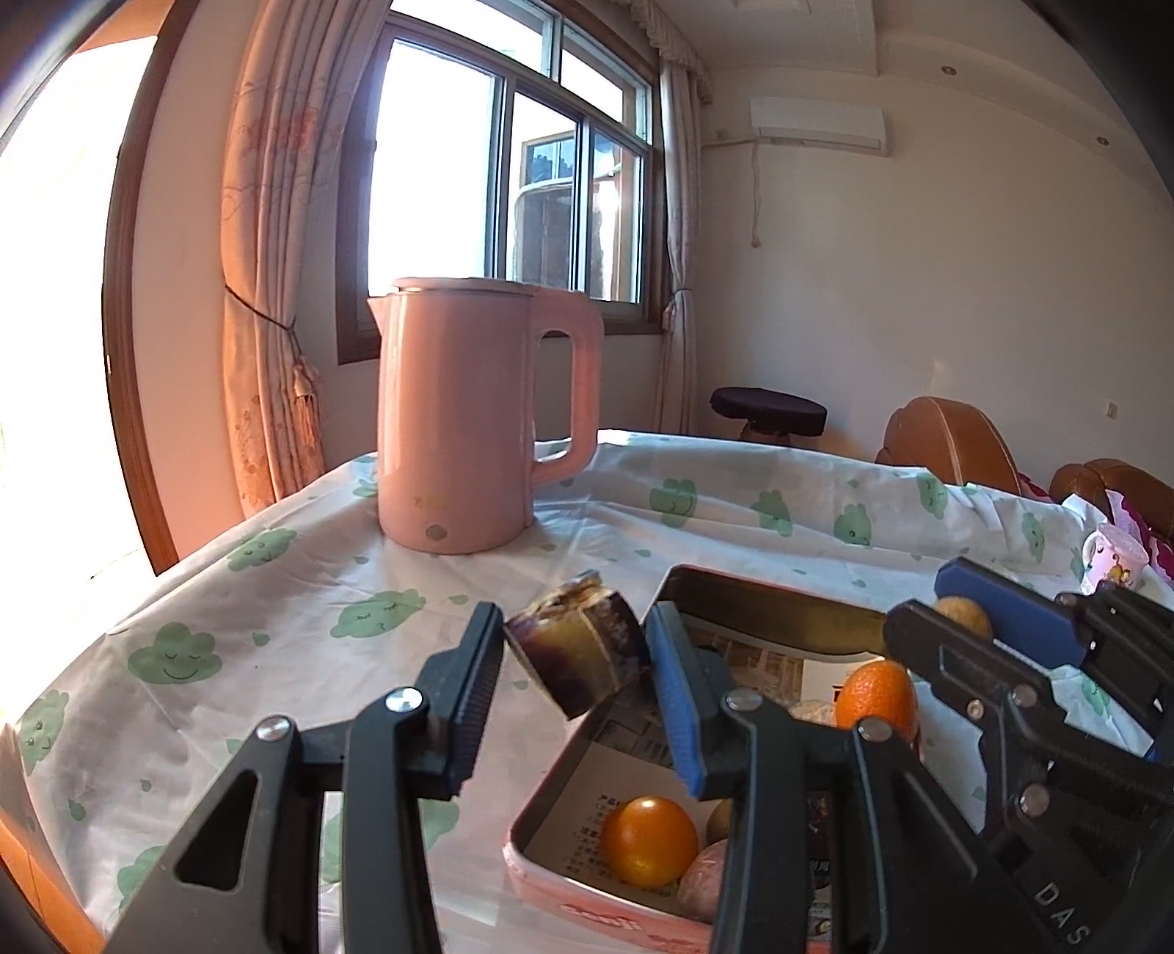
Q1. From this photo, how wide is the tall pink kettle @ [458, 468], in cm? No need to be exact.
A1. 18 centimeters

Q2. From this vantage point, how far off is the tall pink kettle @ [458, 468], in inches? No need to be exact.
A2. 13 inches

